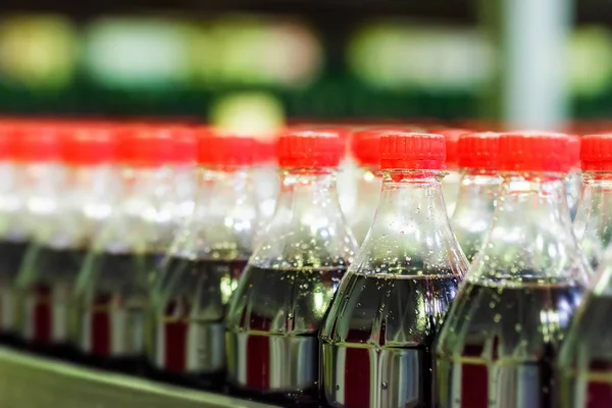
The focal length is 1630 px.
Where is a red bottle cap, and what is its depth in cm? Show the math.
Pixel: (534, 152)
Edges: (500, 151), (569, 152)
Apparent size = sqrt((569 - 500)^2 + (152 - 151)^2) = 69 px
Physical size ≈ 2.9 cm
Distance = focal length * physical size / apparent size = 1630 * 2.9 / 69 = 68.5 cm
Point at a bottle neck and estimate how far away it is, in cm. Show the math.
Pixel: (530, 235)
Edges: (526, 284), (537, 173)
Apparent size = sqrt((537 - 526)^2 + (284 - 173)^2) = 112 px
Physical size ≈ 4.7 cm
Distance = focal length * physical size / apparent size = 1630 * 4.7 / 112 = 68.4 cm
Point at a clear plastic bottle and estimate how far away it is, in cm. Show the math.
Pixel: (291, 277)
Edges: (264, 398), (323, 133)
Apparent size = sqrt((323 - 264)^2 + (398 - 133)^2) = 271 px
Physical size ≈ 12.7 cm
Distance = focal length * physical size / apparent size = 1630 * 12.7 / 271 = 76.4 cm
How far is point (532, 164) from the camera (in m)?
0.674
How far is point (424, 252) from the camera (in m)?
0.730
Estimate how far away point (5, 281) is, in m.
1.011
